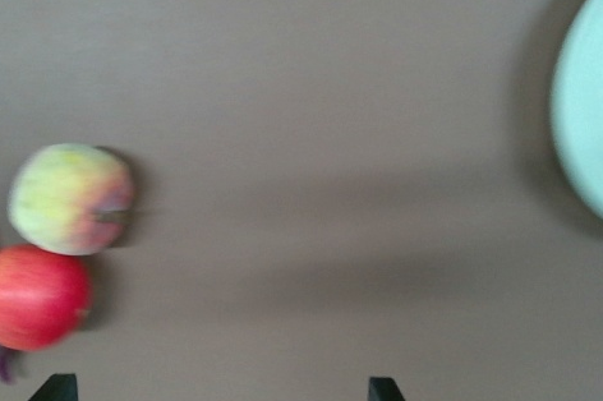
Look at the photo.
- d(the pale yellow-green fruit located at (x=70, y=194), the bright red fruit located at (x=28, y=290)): 8.4 cm
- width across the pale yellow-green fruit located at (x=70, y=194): 8.0 cm
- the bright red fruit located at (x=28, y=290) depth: 34.6 cm
